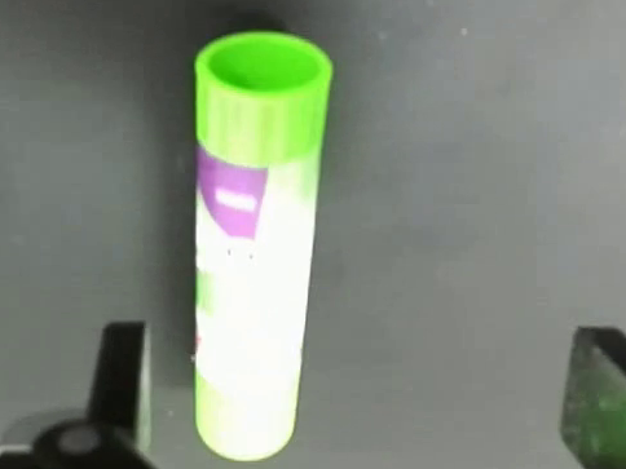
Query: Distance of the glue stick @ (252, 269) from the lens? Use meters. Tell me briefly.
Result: Looks like 0.190 m.
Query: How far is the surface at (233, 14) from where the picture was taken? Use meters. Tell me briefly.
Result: Maybe 0.189 m.
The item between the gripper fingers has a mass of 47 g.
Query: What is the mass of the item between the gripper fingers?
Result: 47 g
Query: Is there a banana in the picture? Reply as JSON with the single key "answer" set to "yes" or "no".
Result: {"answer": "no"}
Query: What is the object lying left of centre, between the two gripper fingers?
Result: It is a glue stick with a bright green cap.
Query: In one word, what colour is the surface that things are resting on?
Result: Gray
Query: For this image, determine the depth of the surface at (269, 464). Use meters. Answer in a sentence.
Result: I'd estimate 0.285 m.
